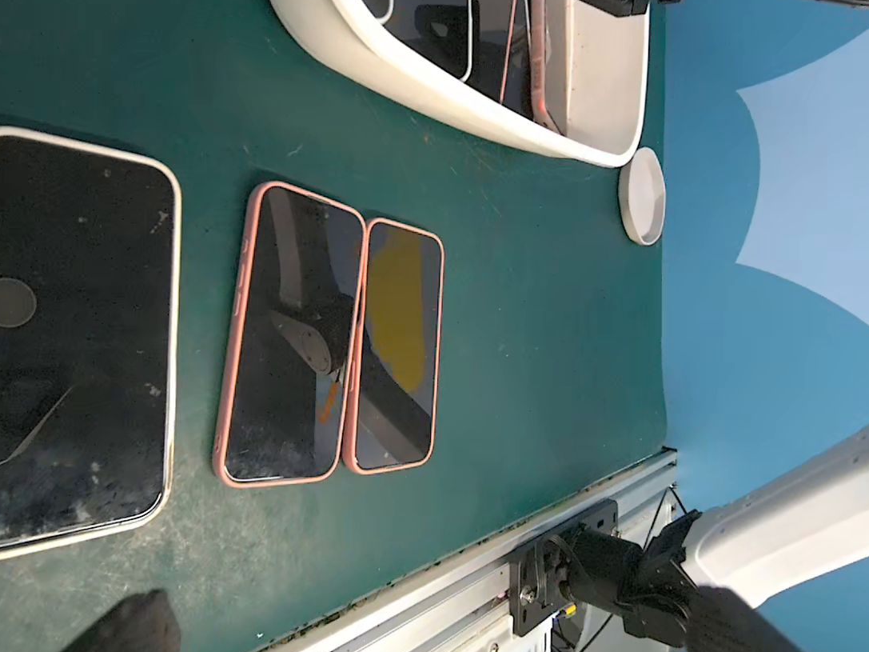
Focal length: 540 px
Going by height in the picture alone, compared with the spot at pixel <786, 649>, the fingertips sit higher.
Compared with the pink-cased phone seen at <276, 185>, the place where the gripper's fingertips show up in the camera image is lower.
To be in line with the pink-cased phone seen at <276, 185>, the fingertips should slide 8.3 centimetres to the left.
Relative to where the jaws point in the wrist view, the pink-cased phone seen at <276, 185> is 0.4 centimetres up.
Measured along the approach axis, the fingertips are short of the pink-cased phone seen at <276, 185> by 21.1 centimetres.
